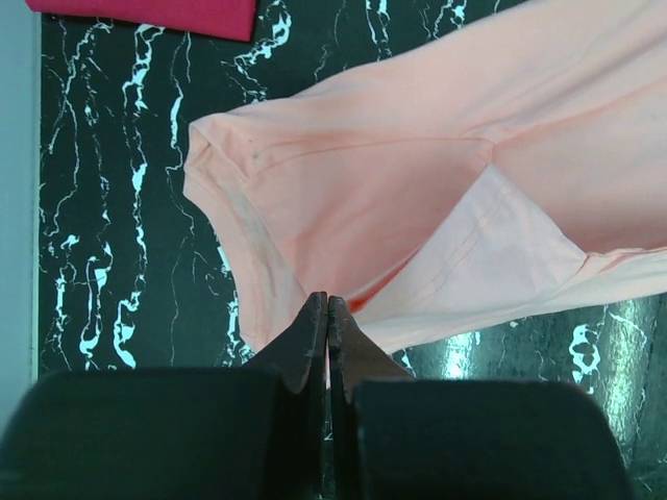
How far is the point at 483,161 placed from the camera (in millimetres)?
342

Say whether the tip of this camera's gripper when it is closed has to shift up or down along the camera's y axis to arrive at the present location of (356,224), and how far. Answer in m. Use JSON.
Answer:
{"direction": "up", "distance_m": 0.046}

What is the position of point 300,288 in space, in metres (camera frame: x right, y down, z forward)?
(-0.032, 0.032, 0.376)

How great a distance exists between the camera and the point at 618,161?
0.328m

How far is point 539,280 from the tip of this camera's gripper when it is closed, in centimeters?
17.1

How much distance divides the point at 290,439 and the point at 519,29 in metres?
0.377

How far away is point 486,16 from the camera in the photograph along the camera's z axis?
1.105 feet

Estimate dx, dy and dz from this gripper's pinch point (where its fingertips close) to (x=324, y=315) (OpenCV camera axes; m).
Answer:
(-0.001, -0.001, -0.029)

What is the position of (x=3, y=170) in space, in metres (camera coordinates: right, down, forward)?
(-0.337, -0.085, 0.408)

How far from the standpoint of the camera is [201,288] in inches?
15.55

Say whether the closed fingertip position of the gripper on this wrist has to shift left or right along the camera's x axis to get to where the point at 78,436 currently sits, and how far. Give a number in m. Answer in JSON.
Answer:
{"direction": "left", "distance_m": 0.018}

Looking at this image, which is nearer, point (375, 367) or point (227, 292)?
point (375, 367)

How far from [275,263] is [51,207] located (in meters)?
0.244

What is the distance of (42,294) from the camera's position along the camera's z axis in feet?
1.384

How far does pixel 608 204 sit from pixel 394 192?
17.6cm

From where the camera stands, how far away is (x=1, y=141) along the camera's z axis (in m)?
0.406

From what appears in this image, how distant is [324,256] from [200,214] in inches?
5.02

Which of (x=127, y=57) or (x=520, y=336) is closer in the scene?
(x=520, y=336)

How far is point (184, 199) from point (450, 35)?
0.277 metres

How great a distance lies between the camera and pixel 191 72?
0.378 metres

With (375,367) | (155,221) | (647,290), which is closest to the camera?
(375,367)

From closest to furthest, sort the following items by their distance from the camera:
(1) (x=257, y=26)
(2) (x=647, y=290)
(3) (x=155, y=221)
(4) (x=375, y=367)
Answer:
(4) (x=375, y=367), (2) (x=647, y=290), (1) (x=257, y=26), (3) (x=155, y=221)

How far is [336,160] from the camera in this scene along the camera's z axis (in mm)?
359

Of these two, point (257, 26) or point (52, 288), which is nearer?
point (257, 26)

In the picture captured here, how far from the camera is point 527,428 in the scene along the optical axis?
0.032 m

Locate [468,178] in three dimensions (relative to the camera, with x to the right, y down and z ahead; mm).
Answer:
(113, -64, 344)

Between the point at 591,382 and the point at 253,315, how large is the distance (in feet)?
1.004
